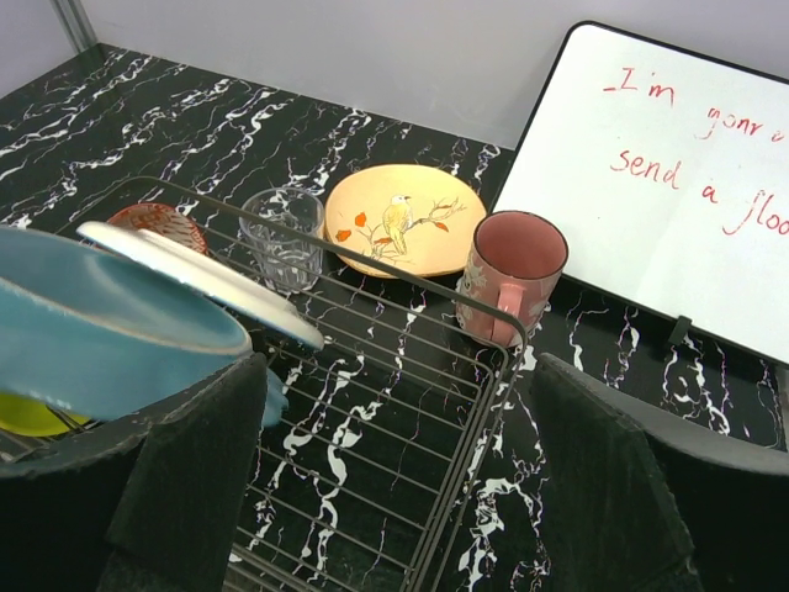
Is the yellow-green bowl @ (22, 416) within 600 mm of the gripper fingertips along a straight line?
Answer: Yes
Taking the pink cup as the fixed target, in which direction, right or left, must the small red-patterned bowl @ (160, 218) travel within the frame?
Answer: Right
Where is the small red-patterned bowl @ (160, 218) vertically in the frame compared to the yellow-green bowl @ (22, 416), up or down?
Answer: Up
Toward the pink cup in the image: is the yellow-green bowl @ (22, 416) moved up or down?
Answer: Up
